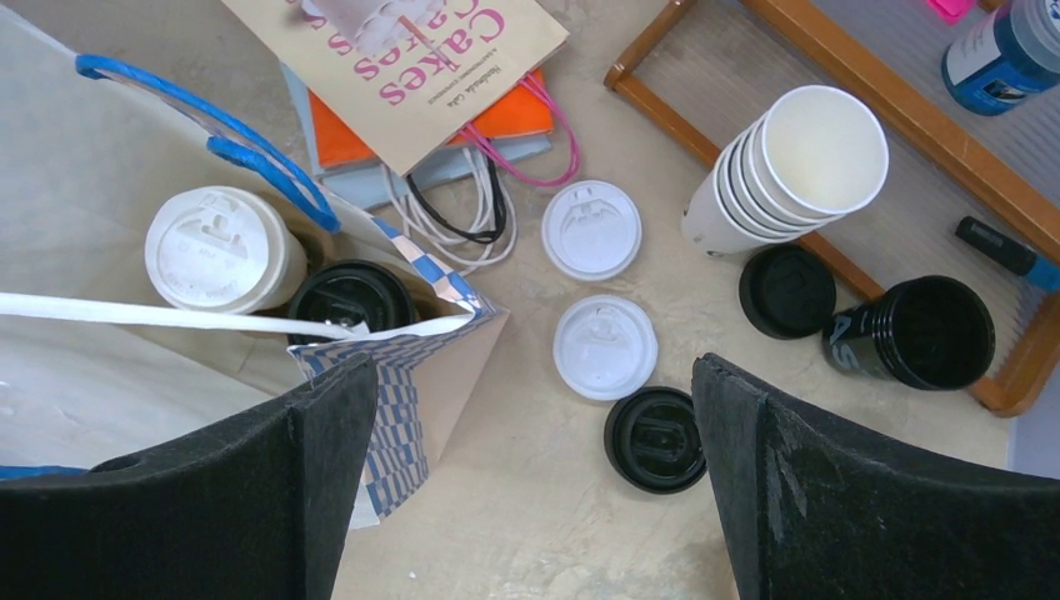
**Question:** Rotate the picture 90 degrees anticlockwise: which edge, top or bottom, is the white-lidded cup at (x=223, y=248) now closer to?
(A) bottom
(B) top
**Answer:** (A) bottom

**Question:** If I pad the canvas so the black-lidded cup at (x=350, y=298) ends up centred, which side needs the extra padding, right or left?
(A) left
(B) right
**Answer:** (A) left

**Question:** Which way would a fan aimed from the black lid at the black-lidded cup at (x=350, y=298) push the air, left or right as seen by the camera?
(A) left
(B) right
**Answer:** (A) left

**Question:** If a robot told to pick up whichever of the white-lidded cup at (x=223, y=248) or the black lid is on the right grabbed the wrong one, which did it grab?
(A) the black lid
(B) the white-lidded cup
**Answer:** (B) the white-lidded cup

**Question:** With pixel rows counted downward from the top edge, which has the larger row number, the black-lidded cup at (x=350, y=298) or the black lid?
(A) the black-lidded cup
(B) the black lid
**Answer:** (B) the black lid

